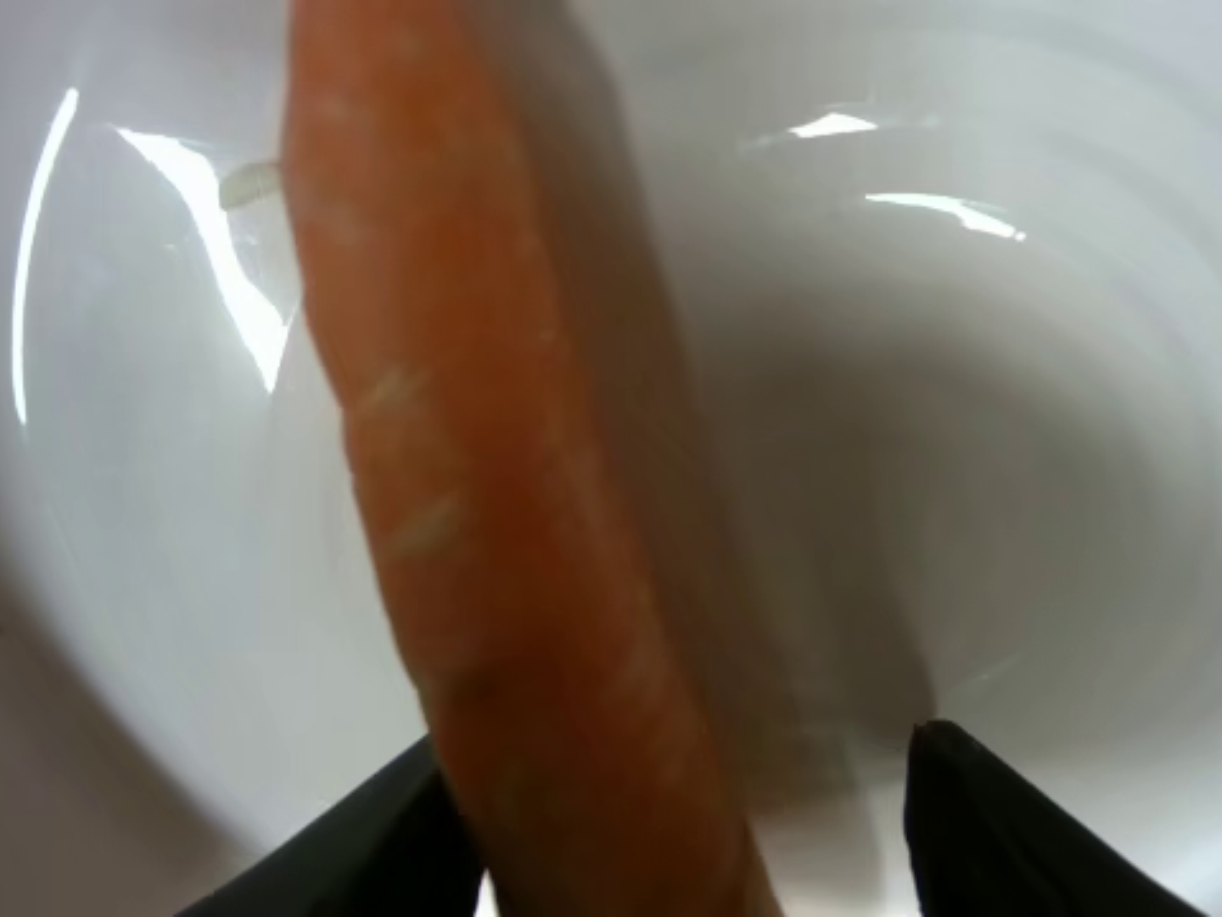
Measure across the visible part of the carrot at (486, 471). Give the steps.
Actual size ≈ 2.2 cm
Opposite edges: (362, 513), (597, 435)
Size in pixels = √((597 − 362)² + (513 − 435)²) = 248 px
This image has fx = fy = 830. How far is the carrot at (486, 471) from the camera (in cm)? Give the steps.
Distance from the camera = focal length × actual size ÷ size in pixels = 830 × 2.2 ÷ 248 = 7.4 cm
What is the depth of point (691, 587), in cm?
9.0
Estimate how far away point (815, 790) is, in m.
0.105
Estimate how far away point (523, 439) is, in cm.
7.3
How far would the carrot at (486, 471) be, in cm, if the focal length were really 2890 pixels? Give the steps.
Distance from the camera = focal length × actual size ÷ size in pixels = 2890 × 2.2 ÷ 248 = 25.6 cm
